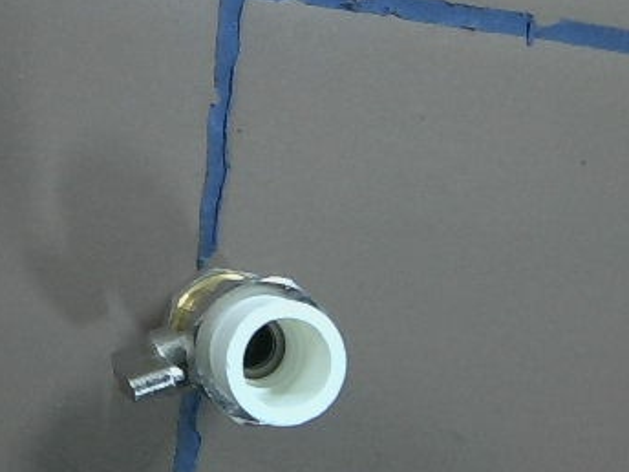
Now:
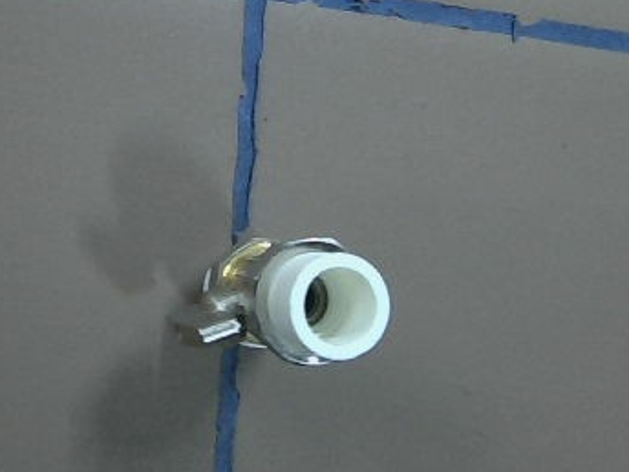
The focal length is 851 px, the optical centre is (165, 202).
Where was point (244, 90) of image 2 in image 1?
[215, 98]
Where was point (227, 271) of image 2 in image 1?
[181, 305]
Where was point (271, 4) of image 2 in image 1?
[250, 1]
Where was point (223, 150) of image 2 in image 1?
[190, 165]
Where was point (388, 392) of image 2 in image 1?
[371, 438]
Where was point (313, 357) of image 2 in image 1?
[255, 421]
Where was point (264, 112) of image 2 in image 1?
[237, 123]
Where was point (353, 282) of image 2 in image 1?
[308, 333]
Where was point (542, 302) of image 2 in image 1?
[552, 341]
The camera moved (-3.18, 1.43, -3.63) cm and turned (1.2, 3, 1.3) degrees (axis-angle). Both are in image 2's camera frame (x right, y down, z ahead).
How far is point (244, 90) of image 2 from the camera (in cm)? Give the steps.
Match in image 1: (215, 98)
Lens distortion: small
Corrected for the turn = (215, 98) rotated by (-1.2, -3, -1.3) degrees = (168, 116)
Parallax in x = 168 − 244 = -76 px
Pixels from centre = 168 − 165 = 3 px
Depth = (focal length × move right − pixels from centre × move ahead) / parallax = (851 × (-3.18) − 3 × (-3.63)) / (-76) = (-2706.18 − (-10.89)) / (-76) = -2695.29 / (-76) = 35.5 cm
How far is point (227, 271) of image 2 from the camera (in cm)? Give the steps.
Match in image 1: (181, 305)
Lens distortion: small
Corrected for the turn = (181, 305) rotated by (-1.2, -3, -1.3) degrees = (139, 323)
Parallax in x = 139 − 227 = -88 px
Pixels from centre = 139 − 165 = -26 px
Depth = (focal length × move right − pixels from centre × move ahead) / parallax = (851 × (-3.18) − (-26) × (-3.63)) / (-88) = (-2706.18 − 94.38) / (-88) = -2800.56 / (-88) = 31.8 cm
